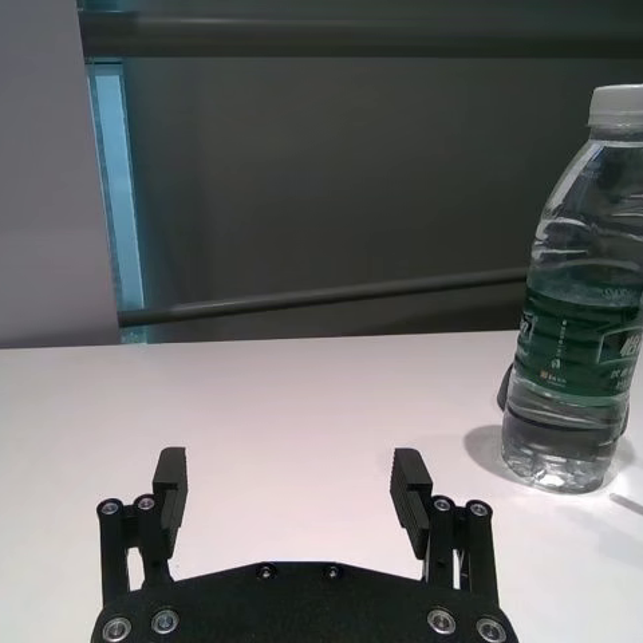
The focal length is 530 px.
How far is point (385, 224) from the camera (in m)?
0.904
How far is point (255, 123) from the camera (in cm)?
80.8
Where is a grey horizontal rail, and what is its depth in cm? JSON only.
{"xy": [512, 275], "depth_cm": 84.3}
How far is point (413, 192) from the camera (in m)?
0.891
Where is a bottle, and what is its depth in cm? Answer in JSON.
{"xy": [602, 237], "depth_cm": 26.0}
